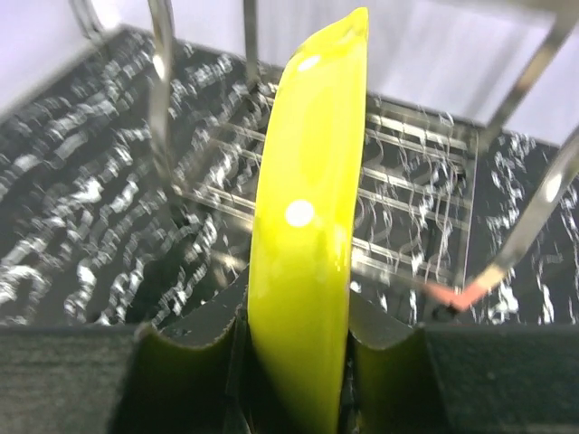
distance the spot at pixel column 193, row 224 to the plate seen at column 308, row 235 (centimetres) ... 45
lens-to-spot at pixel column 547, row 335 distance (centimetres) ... 3
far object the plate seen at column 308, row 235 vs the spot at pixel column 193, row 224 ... spot at pixel column 193, row 224
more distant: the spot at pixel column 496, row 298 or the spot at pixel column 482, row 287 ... spot at pixel column 496, row 298
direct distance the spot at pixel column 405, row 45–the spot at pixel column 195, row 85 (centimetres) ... 39
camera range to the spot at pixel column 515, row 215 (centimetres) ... 55
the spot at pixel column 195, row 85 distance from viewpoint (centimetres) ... 67
